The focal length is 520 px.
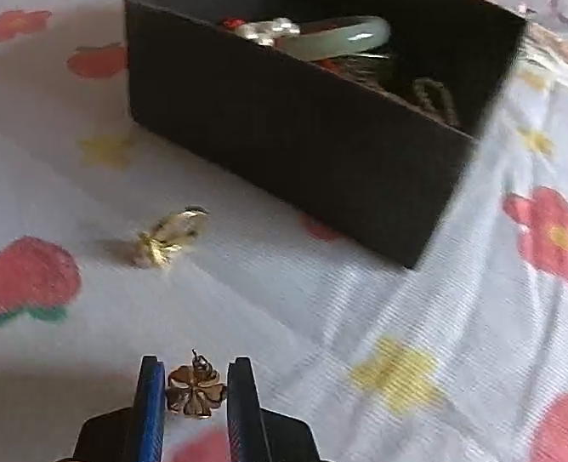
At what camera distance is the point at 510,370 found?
0.153 metres

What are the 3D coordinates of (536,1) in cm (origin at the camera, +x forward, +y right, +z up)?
(170.2, 99.9, 86.2)

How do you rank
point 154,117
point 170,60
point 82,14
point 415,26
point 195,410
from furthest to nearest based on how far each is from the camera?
point 82,14 → point 415,26 → point 154,117 → point 170,60 → point 195,410

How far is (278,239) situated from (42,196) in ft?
0.279

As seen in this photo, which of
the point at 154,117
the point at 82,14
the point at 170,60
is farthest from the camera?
the point at 82,14

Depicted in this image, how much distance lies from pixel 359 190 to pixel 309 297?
0.037 m

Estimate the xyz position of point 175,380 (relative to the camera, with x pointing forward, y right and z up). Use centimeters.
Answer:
(12.4, -2.6, -3.7)

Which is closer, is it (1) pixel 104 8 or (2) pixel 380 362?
(2) pixel 380 362

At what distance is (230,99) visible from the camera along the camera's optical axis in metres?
0.168

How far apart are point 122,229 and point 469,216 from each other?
131mm

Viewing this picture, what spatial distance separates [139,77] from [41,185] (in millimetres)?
55

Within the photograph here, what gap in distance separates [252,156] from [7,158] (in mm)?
97

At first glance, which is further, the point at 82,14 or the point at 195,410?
the point at 82,14

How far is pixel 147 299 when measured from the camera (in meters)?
0.151

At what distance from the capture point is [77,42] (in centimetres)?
25.0

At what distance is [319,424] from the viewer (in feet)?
0.438

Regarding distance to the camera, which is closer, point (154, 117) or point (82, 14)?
point (154, 117)

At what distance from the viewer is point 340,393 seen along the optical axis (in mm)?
141

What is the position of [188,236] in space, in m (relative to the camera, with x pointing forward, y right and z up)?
(0.168, -0.031, -0.002)

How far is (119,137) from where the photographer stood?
200mm

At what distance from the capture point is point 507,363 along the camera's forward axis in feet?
0.508

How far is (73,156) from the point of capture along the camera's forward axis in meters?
0.189

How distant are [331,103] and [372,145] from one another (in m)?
0.017
